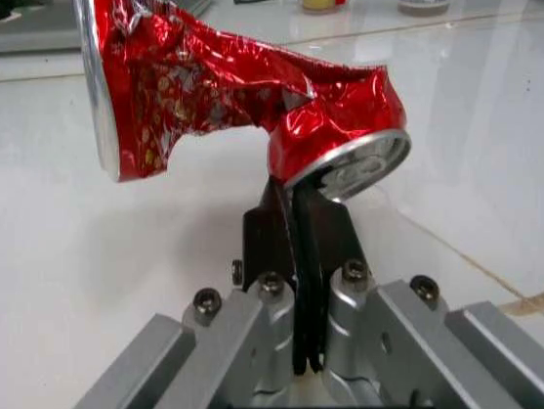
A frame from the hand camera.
Prompt: Compare the depth of point (254,2) and point (102,334). Which is farther?
Response: point (254,2)

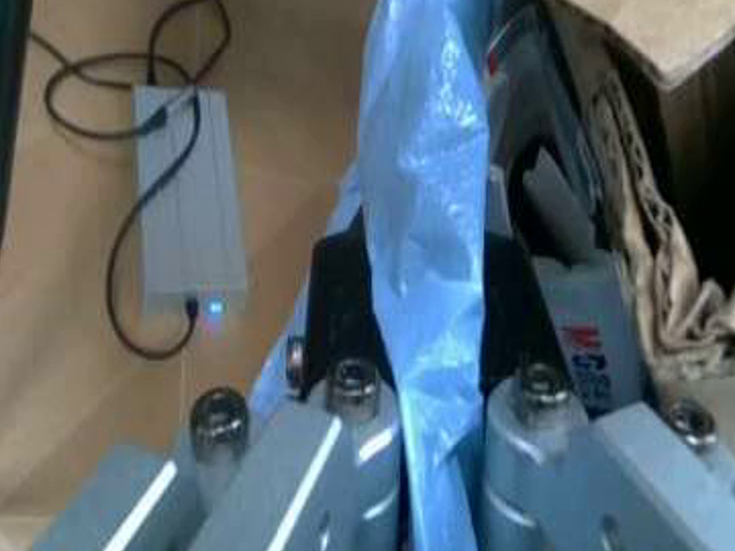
Prompt: Compare the depth of point (286,60) and point (166,168). Which is farther?
Response: point (286,60)

